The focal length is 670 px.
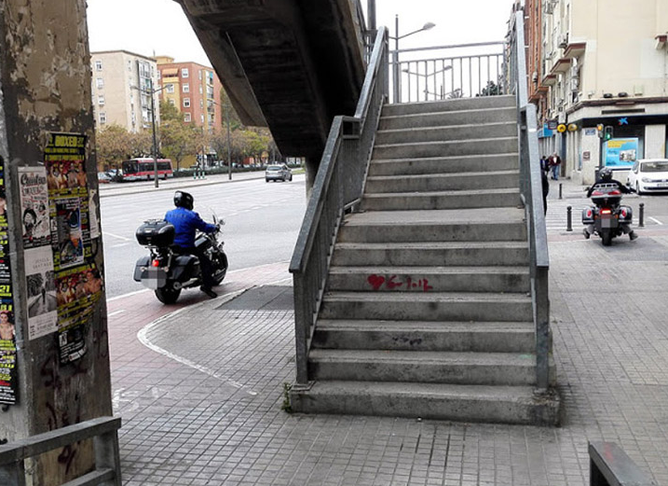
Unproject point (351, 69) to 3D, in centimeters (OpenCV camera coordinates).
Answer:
(24, -236, 917)

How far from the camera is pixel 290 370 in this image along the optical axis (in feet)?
20.9

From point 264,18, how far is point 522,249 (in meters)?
3.64

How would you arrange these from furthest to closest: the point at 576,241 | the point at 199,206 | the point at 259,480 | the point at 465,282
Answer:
the point at 199,206 > the point at 576,241 > the point at 465,282 > the point at 259,480

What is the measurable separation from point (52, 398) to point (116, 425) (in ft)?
3.90

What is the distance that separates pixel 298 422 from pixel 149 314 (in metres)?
4.74

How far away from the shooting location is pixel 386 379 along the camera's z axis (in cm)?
534

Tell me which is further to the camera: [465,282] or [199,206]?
[199,206]

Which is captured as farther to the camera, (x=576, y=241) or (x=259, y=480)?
(x=576, y=241)

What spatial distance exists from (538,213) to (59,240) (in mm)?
3564

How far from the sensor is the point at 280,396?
223 inches

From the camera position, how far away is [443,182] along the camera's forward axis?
7.83 metres

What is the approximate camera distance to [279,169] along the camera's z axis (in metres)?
55.9

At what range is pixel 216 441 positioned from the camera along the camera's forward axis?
482 cm

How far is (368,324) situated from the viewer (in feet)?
19.0

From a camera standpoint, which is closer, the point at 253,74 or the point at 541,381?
the point at 541,381

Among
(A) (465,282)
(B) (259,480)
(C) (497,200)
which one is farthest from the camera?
(C) (497,200)

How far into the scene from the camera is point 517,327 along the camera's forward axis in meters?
5.49

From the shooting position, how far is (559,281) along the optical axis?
10.4 meters

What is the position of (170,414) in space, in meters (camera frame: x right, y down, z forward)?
(-1.30, 1.37, 5.38)

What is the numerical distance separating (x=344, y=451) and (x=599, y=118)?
33.9m

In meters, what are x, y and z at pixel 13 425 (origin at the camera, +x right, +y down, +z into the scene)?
(-1.69, 0.96, 3.54)

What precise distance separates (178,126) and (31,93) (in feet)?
260
